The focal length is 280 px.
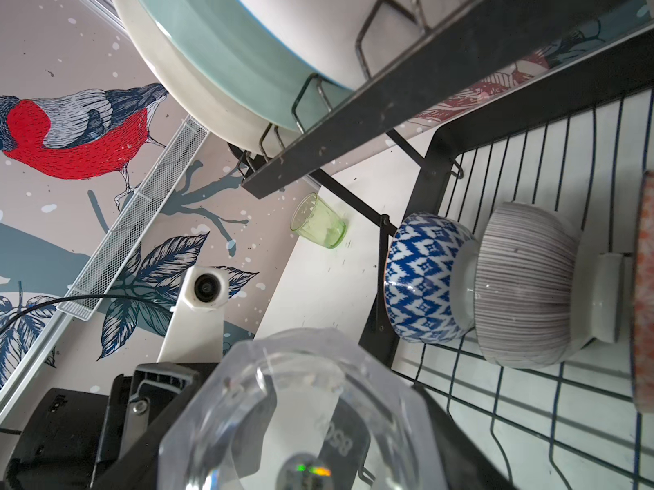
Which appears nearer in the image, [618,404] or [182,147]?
[618,404]

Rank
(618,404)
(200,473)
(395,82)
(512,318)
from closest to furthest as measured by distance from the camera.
(200,473) → (395,82) → (512,318) → (618,404)

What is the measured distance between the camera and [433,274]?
22.0 centimetres

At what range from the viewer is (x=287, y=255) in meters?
0.787

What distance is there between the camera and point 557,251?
17.0 centimetres

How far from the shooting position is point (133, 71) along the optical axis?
1.936 feet

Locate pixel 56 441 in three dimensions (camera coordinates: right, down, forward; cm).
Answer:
(-19.1, 13.0, 18.0)

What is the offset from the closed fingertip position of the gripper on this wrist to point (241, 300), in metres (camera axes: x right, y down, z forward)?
(-0.218, 0.088, 0.615)

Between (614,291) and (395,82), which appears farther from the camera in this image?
(614,291)

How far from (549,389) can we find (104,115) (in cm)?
82.0

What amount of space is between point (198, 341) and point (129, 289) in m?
0.500

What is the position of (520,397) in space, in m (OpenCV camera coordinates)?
(0.149, 0.112, 0.229)

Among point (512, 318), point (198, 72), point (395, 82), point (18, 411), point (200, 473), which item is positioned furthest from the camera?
point (18, 411)

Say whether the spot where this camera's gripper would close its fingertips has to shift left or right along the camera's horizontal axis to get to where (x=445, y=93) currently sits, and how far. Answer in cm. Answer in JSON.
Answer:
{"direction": "right", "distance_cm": 4.2}

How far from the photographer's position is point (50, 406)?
18.7 cm

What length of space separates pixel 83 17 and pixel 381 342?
84.0 centimetres

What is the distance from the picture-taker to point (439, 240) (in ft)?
0.750

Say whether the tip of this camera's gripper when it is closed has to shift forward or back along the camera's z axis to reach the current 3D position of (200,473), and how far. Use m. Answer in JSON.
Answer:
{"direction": "back", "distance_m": 0.031}

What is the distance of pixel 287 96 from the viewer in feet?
0.435

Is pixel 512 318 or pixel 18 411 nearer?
pixel 512 318

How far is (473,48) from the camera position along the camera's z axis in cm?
6.9

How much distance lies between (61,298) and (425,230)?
0.637 m

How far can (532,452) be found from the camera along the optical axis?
0.690 feet

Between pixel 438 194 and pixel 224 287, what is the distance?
0.924 feet

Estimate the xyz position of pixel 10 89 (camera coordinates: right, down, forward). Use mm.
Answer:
(-613, -282, 478)

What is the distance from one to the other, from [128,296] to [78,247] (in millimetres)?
136

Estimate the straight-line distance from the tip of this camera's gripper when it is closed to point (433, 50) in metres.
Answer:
0.105
